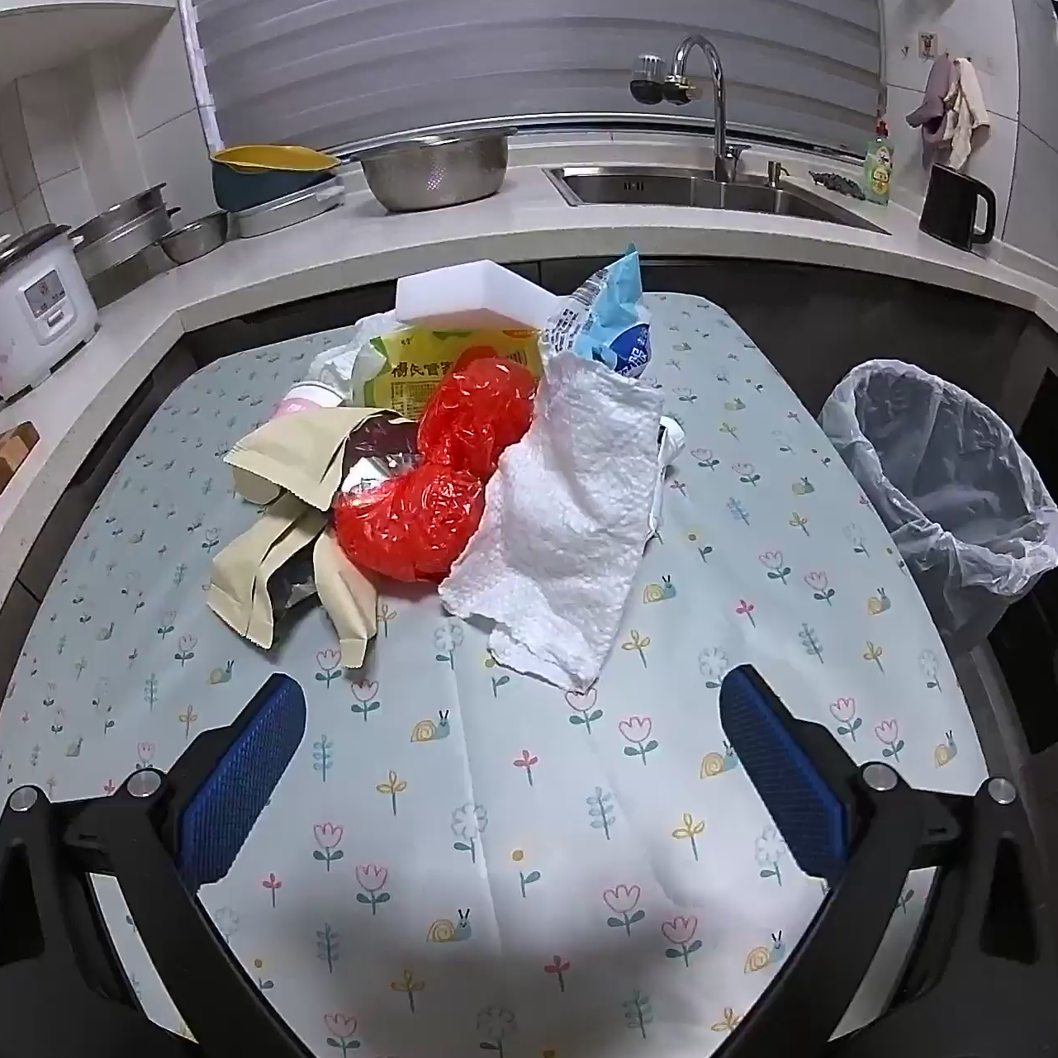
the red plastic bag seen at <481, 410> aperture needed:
5.8 cm
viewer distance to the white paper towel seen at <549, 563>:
25.5 cm
